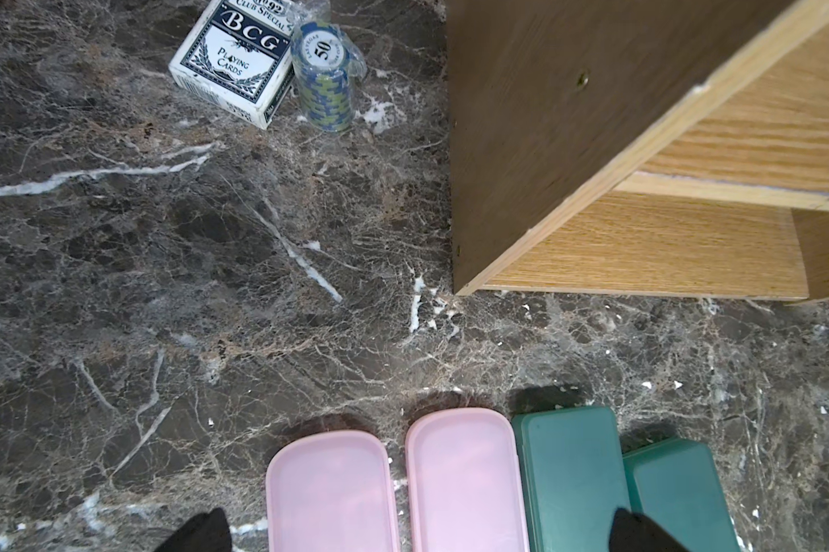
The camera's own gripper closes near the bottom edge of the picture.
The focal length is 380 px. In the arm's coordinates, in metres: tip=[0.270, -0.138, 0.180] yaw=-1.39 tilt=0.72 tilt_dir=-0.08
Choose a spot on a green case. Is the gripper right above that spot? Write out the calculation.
Green case: at (567, 441)
Where the gripper would land: (375, 456)
Offset right in the picture ≈ 0.128 m
Offset up in the picture ≈ 0.005 m
Picture right, in the arm's axes = (cos(yaw), sin(yaw)) = (cos(-1.39), sin(-1.39)) = (0.180, -0.984)
Picture up, in the arm's axes = (-sin(yaw), cos(yaw)) = (0.984, 0.180)
Move = offset right × picture right + offset up × picture up = 0.128 × (0.180, -0.984) + 0.005 × (0.984, 0.180) = (0.028, -0.125) m
New position = tip + move = (0.270, -0.138) + (0.028, -0.125) = (0.298, -0.263) m
Distance to move = √(0.028² + (-0.125)²) = 0.128 m
Lined up (within 0.02 m)? 0.128 ≥ 0.02, so no
